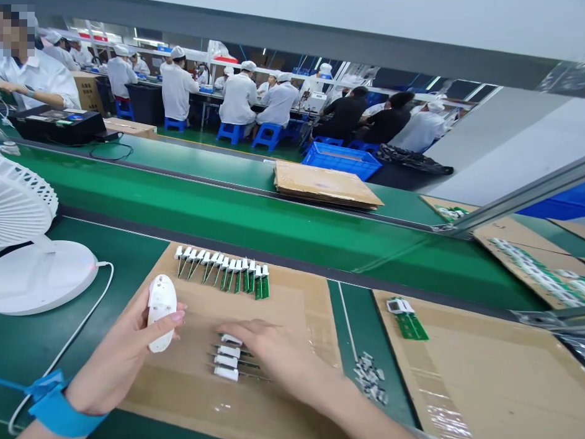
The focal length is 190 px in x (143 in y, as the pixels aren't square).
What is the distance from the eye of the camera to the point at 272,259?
0.454 meters

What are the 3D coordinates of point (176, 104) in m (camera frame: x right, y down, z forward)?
(-1.817, -2.518, 2.724)

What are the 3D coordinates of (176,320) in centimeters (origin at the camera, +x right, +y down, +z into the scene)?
(-12.7, 15.5, 19.3)

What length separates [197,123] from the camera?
11.831 feet

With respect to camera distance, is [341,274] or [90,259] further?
[341,274]

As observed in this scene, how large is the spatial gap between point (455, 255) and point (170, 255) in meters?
0.885

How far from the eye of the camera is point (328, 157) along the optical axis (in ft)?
6.214

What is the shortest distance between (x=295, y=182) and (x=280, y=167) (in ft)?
0.509

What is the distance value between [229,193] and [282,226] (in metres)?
0.242

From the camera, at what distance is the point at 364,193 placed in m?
0.849

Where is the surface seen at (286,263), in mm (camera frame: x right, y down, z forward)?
(-15, 133, 469)

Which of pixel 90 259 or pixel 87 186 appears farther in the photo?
pixel 87 186

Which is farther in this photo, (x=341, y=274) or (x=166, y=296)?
(x=341, y=274)

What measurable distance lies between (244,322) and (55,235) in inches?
18.57

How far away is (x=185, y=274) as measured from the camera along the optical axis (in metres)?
0.335

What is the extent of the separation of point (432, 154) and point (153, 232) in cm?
285.6

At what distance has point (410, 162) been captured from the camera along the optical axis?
1.995 m

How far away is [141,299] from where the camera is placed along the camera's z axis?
20.6 cm

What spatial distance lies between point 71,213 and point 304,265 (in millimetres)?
587

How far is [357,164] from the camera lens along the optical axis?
77.57 inches

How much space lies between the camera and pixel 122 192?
44.1cm
